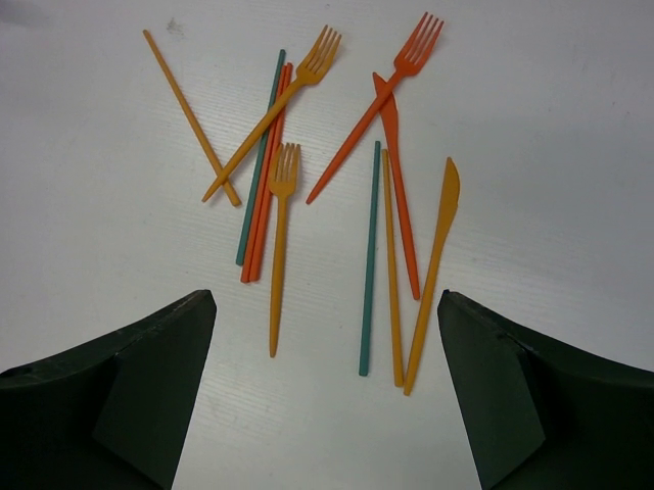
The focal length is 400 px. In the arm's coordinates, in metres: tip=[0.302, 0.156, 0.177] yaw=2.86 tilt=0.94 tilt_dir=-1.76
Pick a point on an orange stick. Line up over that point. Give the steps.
Orange stick: at (255, 273)
Spot straight below the gripper: (356, 286)
Error right in the picture ≈ -0.081 m
Error up in the picture ≈ 0.012 m
Picture right, in the arm's axes = (cos(yaw), sin(yaw)) = (cos(2.86), sin(2.86)) = (-0.961, 0.278)
Picture up, in the arm's axes = (-sin(yaw), cos(yaw)) = (-0.278, -0.961)
Move = error right × picture right + error up × picture up = -0.081 × (-0.961, 0.278) + 0.012 × (-0.278, -0.961) = (0.075, -0.034) m
Goal = tip + move = (0.302, 0.156) + (0.075, -0.034) = (0.377, 0.122) m
Length of the move = √(0.075² + (-0.034)²) = 0.082 m
Lined up before moving (within 0.02 m)? 0.082 ≥ 0.02, so no
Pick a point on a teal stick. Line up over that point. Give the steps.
Teal stick: at (282, 53)
Spot straight below the gripper: (356, 286)
Error right in the picture ≈ -0.060 m
Error up in the picture ≈ 0.198 m
Picture right, in the arm's axes = (cos(yaw), sin(yaw)) = (cos(2.86), sin(2.86)) = (-0.961, 0.278)
Picture up, in the arm's axes = (-sin(yaw), cos(yaw)) = (-0.278, -0.961)
Move = error right × picture right + error up × picture up = -0.060 × (-0.961, 0.278) + 0.198 × (-0.278, -0.961) = (0.003, -0.207) m
Goal = tip + move = (0.302, 0.156) + (0.003, -0.207) = (0.305, -0.051) m
Length of the move = √(0.003² + (-0.207)²) = 0.207 m
Lined up before moving (within 0.02 m)? 0.207 ≥ 0.02, so no
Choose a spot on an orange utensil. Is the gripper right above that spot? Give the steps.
Orange utensil: at (414, 53)
Spot straight below the gripper: (356, 286)
Error right in the picture ≈ 0.050 m
Error up in the picture ≈ 0.189 m
Picture right, in the arm's axes = (cos(yaw), sin(yaw)) = (cos(2.86), sin(2.86)) = (-0.961, 0.278)
Picture up, in the arm's axes = (-sin(yaw), cos(yaw)) = (-0.278, -0.961)
Move = error right × picture right + error up × picture up = 0.050 × (-0.961, 0.278) + 0.189 × (-0.278, -0.961) = (-0.101, -0.168) m
Goal = tip + move = (0.302, 0.156) + (-0.101, -0.168) = (0.201, -0.012) m
Length of the move = √((-0.101)² + (-0.168)²) = 0.196 m
Lined up (within 0.02 m)? 0.196 ≥ 0.02, so no
